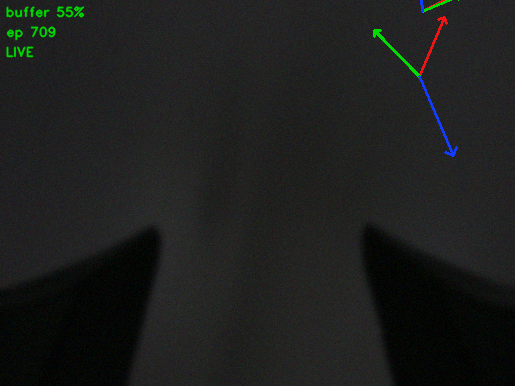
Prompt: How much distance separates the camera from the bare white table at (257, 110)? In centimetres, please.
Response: 30.3

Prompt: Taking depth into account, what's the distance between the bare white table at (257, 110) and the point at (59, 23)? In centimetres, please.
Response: 18.2

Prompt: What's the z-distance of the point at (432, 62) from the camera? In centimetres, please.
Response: 31.6

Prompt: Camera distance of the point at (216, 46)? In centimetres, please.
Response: 29.7

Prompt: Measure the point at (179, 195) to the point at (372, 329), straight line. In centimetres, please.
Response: 22.2

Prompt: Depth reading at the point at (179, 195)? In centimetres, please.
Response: 30.0

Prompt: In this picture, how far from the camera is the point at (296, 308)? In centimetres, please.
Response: 31.5

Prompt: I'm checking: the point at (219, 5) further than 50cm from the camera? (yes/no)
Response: no

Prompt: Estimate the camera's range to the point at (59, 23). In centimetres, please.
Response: 28.4

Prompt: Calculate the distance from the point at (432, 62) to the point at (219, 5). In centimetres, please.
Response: 20.4

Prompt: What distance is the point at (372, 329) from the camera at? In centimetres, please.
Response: 32.4

